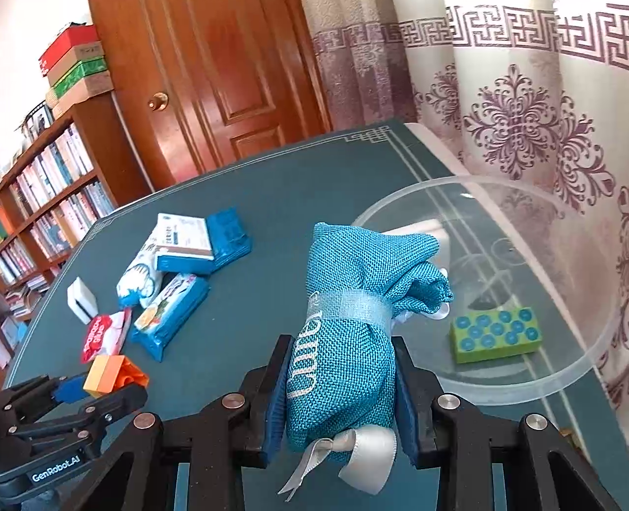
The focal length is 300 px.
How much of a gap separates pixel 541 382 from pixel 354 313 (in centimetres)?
11.0

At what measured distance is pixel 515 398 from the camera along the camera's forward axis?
0.114 metres

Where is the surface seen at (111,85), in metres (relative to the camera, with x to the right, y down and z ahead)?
(-0.810, -0.662, 0.847)

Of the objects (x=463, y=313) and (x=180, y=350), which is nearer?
(x=463, y=313)

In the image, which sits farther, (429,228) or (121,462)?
(429,228)

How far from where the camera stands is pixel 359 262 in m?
0.117

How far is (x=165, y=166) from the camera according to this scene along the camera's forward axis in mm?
1086

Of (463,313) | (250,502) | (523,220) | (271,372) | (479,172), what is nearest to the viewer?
(271,372)

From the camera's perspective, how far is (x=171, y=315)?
0.264 metres

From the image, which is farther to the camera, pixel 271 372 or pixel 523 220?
pixel 523 220

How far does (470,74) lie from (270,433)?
35.5cm

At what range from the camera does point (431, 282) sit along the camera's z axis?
0.374 feet

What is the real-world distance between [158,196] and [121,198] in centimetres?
53.0

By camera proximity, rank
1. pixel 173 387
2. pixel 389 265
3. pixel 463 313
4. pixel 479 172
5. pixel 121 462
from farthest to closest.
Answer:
pixel 479 172
pixel 173 387
pixel 463 313
pixel 389 265
pixel 121 462

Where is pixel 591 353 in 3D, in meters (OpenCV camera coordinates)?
(0.153, 0.054, 0.108)

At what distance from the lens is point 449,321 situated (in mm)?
197

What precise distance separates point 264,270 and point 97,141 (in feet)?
3.273

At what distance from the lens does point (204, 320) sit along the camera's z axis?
0.272 metres

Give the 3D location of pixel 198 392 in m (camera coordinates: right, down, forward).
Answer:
(-0.094, 0.107, 0.212)

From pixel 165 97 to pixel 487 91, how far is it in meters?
1.062

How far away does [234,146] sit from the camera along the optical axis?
1.046 meters

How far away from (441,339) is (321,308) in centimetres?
12.2

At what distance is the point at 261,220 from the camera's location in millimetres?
381
